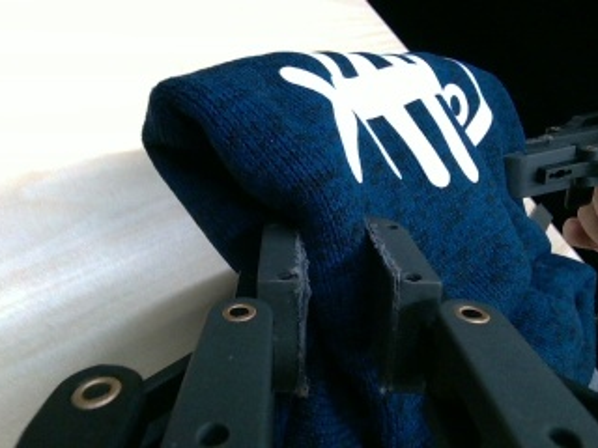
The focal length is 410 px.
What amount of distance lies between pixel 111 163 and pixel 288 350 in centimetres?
15.4

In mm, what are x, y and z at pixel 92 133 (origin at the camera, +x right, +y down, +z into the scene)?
(-101, -44, 196)

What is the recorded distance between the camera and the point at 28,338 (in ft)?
0.461

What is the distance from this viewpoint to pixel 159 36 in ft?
0.852

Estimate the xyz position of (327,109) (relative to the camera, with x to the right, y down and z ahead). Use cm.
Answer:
(0.7, -2.8, 9.9)

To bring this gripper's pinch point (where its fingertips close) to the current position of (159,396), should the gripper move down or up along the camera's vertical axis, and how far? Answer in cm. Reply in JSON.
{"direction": "down", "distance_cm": 2.0}

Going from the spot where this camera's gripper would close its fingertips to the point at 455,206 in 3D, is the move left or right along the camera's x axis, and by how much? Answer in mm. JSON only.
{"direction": "right", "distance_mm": 50}

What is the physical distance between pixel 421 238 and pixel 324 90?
0.059m

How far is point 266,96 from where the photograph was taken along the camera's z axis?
9.3 cm

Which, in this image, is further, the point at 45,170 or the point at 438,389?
the point at 45,170

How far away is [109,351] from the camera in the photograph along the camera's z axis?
0.152 metres

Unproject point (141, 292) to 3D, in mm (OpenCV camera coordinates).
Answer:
(-66, 29, 170)

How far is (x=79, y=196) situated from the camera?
0.177 meters

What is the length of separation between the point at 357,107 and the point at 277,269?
63 mm

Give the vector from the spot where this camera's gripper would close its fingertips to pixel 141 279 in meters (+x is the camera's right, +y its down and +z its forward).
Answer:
(-0.076, 0.016, 0.059)

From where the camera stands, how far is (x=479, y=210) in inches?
6.41

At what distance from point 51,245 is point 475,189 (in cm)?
17.2

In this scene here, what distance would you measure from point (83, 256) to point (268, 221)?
10.5 centimetres

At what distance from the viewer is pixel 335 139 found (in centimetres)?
9.5

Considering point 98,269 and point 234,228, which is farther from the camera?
point 98,269

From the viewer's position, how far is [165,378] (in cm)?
6.7

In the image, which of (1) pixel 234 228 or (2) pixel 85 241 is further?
(2) pixel 85 241

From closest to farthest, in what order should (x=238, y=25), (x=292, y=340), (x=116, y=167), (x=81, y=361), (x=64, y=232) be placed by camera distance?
1. (x=292, y=340)
2. (x=81, y=361)
3. (x=64, y=232)
4. (x=116, y=167)
5. (x=238, y=25)

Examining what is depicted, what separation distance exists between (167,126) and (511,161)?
18.3 cm

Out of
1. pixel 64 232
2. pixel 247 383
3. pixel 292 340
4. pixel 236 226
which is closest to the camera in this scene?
pixel 247 383

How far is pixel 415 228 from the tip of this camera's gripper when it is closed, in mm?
34

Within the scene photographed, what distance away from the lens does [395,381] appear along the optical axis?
81 mm
